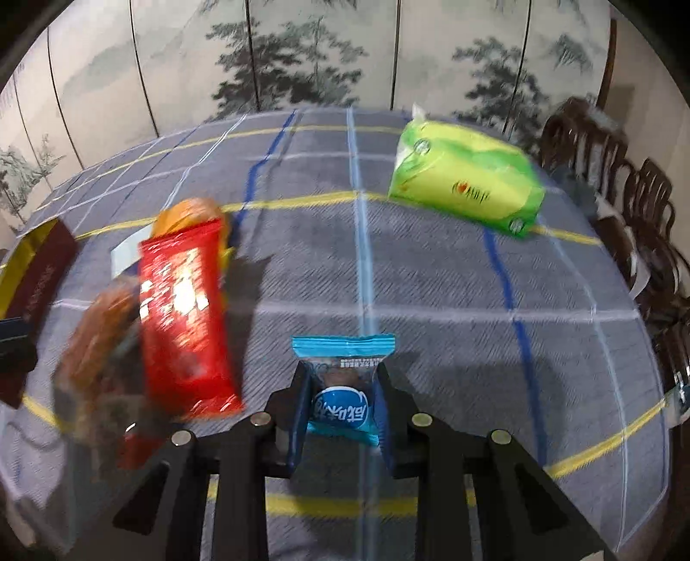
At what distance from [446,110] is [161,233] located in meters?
1.072

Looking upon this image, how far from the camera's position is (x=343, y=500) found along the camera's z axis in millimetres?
97

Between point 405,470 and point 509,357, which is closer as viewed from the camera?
point 405,470

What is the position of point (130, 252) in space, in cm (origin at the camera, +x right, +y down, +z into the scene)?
(-17.6, -3.9, 17.0)

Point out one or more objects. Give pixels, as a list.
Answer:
- small blue-ended clear sweet packet [343,389]

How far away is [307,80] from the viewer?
2.233 feet

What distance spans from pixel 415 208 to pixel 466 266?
0.067 m

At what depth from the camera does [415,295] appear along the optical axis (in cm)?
16.1

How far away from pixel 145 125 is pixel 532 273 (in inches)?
52.17

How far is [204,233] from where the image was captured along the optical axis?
5.40 inches

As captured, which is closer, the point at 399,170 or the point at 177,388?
the point at 177,388

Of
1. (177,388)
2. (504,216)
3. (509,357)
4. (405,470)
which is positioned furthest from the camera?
(504,216)

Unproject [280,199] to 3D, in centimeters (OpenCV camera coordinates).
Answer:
(-5.3, -8.9, 22.2)

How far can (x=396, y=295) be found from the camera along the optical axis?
0.161 metres

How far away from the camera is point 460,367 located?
0.135m

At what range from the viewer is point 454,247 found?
0.185 metres

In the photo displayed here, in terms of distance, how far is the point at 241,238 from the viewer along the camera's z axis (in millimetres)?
194

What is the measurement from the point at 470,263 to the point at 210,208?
0.196 metres
